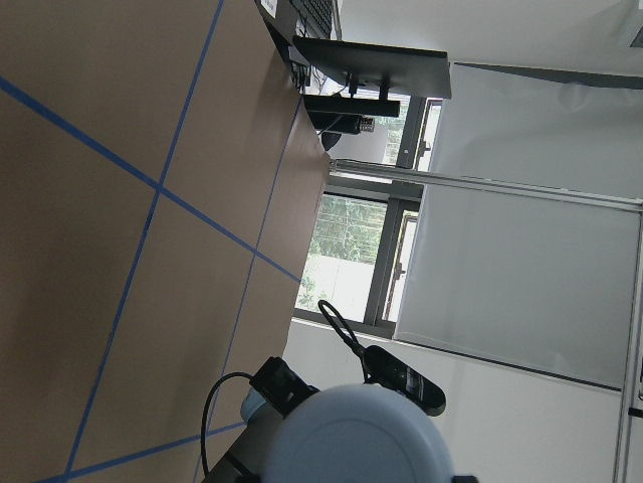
Where along the depth axis is the spot at pixel <181, 357>, counting from the camera?
about 82.6 centimetres

Does the spot at pixel <528, 312> fall at a range of less than 100 centimetres from the camera? Return a boolean.
false

The spot at pixel <210, 386> or the spot at pixel <469, 400>, farther from camera?
the spot at pixel <469, 400>

What is the true 3D distance from the spot at pixel <638, 369> to the spot at pixel <469, 400>?
about 126.0 centimetres

Which is closer to where the photo was taken from, the spot at pixel <467, 351> or the spot at pixel <160, 368>?
the spot at pixel <160, 368>

I'm checking: the spot at pixel <638, 369> further than 200 centimetres from the camera? Return a boolean.
false

